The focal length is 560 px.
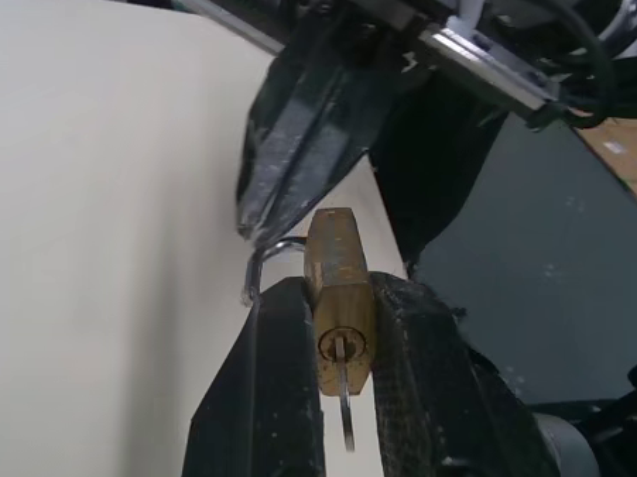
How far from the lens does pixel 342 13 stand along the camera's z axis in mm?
145

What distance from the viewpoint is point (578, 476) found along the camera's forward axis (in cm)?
34.4

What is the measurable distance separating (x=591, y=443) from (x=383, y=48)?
337 mm

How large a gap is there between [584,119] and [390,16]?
0.14m

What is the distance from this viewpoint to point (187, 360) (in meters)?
0.24

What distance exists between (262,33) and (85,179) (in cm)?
18.9

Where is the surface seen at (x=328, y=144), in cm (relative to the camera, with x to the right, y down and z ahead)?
(0.2, -2.1, 12.4)

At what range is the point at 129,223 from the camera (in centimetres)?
29.3

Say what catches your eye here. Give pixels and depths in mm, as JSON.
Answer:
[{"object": "key", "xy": [345, 398], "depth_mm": 92}]

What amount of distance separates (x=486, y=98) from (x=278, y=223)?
0.09 meters

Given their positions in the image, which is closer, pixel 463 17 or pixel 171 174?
pixel 463 17

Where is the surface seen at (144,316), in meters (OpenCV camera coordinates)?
(-0.080, 0.036, 0.250)

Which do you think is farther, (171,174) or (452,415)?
(171,174)

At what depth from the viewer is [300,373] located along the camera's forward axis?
6.8 centimetres

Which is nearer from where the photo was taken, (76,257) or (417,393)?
(417,393)

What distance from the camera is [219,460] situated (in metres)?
0.06

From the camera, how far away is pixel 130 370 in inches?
9.01

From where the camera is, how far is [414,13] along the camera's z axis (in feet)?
0.47
